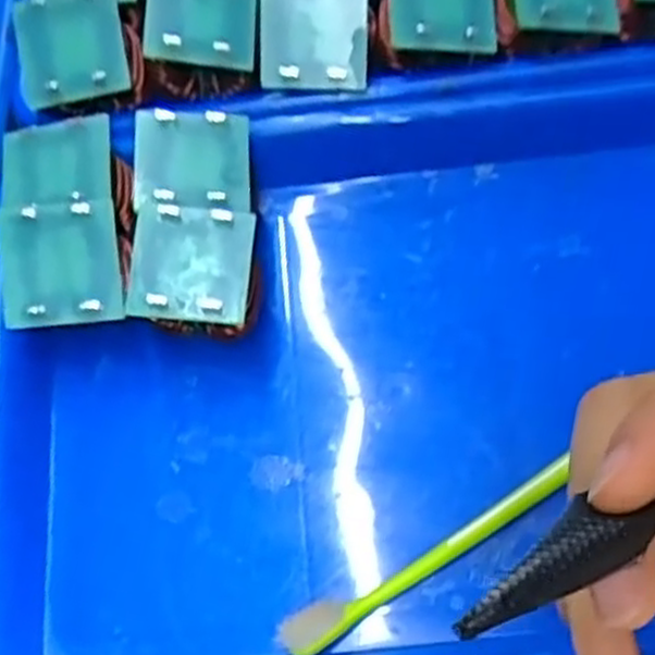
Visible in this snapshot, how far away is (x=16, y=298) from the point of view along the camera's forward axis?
0.335m

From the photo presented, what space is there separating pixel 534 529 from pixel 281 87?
0.219 metres

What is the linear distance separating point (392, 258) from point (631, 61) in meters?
0.135

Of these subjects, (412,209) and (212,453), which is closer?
(212,453)

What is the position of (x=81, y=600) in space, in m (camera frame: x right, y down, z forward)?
(-0.096, 0.107, 0.318)

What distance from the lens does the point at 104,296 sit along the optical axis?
0.334 m

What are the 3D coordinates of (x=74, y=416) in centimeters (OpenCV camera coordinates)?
(-10.6, 3.9, 35.7)

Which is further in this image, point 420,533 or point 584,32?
point 584,32

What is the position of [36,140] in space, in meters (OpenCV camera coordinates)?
(-0.118, -0.073, 0.372)

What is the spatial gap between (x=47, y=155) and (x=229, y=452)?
14.1cm

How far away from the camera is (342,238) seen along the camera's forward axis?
1.269 feet

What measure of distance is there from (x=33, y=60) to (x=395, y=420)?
0.220m

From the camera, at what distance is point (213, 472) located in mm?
339

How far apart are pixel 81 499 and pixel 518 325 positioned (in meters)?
0.197

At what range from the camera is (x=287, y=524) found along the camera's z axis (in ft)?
1.067

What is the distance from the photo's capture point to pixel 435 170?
0.395m

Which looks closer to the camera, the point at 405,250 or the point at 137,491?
the point at 137,491

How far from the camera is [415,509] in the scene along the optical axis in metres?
0.324

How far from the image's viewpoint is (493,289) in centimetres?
36.8

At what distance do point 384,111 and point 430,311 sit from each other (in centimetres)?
9.2

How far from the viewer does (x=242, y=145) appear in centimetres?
36.5
